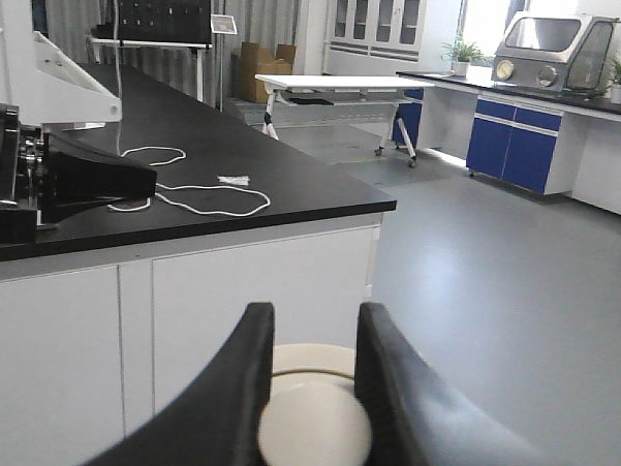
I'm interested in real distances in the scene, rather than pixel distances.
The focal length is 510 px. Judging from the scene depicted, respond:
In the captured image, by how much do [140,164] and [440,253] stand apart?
2.64 meters

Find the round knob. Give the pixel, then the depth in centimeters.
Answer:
(313, 430), 8.8 centimeters

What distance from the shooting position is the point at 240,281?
102.5 centimetres

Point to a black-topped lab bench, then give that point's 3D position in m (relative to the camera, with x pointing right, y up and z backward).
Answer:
(307,192), at (-0.007, 0.092, -1.162)

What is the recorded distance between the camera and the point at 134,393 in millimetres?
1005

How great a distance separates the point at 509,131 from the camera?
12.945 ft

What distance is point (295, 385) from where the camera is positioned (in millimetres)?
100

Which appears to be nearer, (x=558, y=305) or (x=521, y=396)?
(x=521, y=396)

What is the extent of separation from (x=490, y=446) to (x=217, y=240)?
0.92 metres

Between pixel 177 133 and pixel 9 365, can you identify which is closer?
pixel 9 365

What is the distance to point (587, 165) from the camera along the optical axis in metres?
3.80

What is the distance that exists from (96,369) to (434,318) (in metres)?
1.57

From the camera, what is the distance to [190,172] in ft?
4.11

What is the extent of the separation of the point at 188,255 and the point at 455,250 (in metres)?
2.23

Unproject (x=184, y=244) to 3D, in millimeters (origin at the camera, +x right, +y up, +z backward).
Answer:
(-231, -20, -940)

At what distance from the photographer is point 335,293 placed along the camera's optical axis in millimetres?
1161

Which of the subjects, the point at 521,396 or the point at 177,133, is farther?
the point at 521,396

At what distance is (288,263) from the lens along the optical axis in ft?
3.50

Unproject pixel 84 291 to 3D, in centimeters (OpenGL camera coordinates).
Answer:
(-38.5, -10.0, -88.5)
